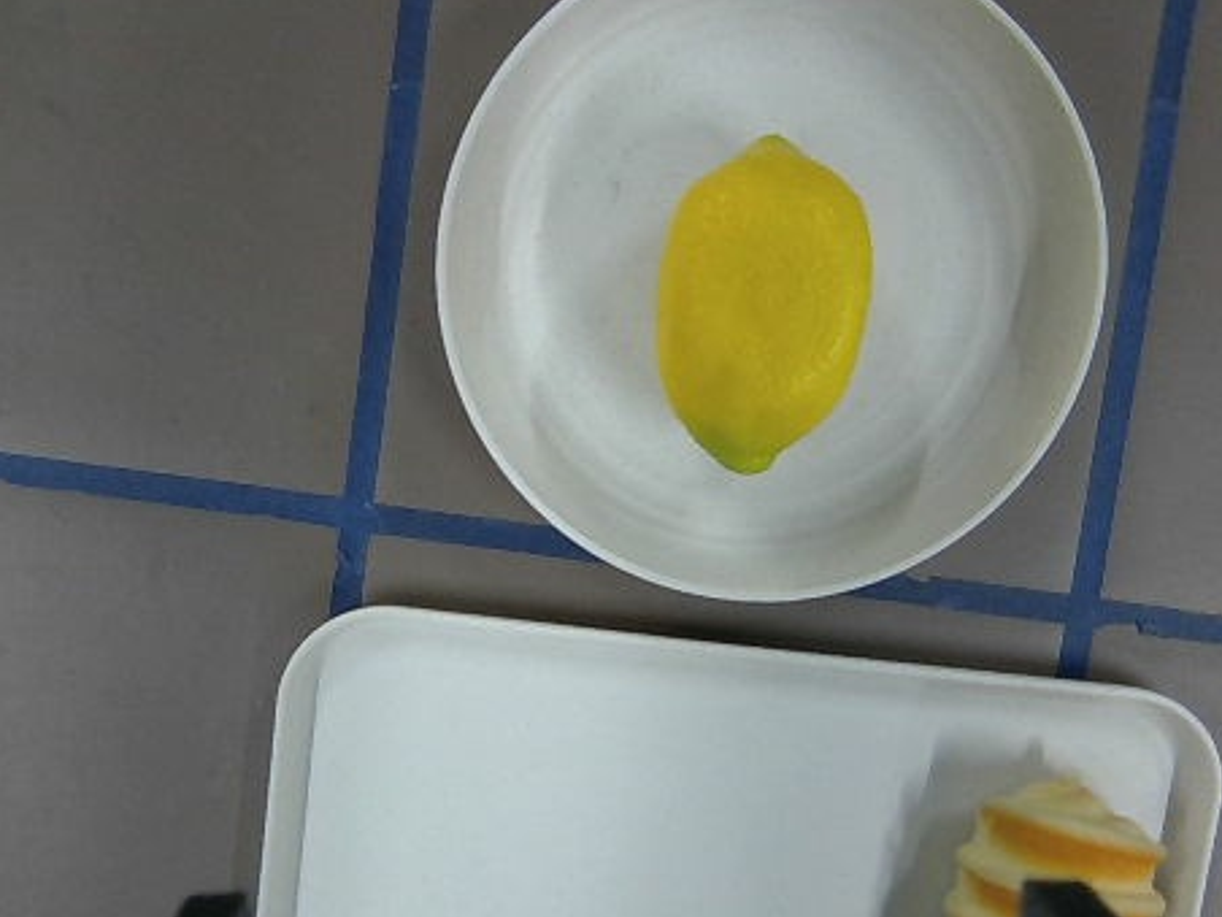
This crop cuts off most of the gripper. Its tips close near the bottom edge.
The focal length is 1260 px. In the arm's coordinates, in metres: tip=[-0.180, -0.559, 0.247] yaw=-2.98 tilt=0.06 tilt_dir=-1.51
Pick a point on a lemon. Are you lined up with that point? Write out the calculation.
Lemon: at (766, 266)
Where the gripper would land: (571, 601)
Error right in the image ≈ 0.053 m
Error up in the image ≈ 0.100 m
Image right, in the arm's axes = (cos(yaw), sin(yaw)) = (cos(-2.98), sin(-2.98)) = (-0.987, -0.161)
Image up, in the arm's axes = (-sin(yaw), cos(yaw)) = (0.161, -0.987)
Move = error right × image right + error up × image up = 0.053 × (-0.987, -0.161) + 0.100 × (0.161, -0.987) = (-0.036, -0.107) m
New position = tip + move = (-0.180, -0.559) + (-0.036, -0.107) = (-0.216, -0.666) m
Length of the move = √((-0.036)² + (-0.107)²) = 0.113 m
Lined up (within 0.02 m)? 0.113 ≥ 0.02, so no
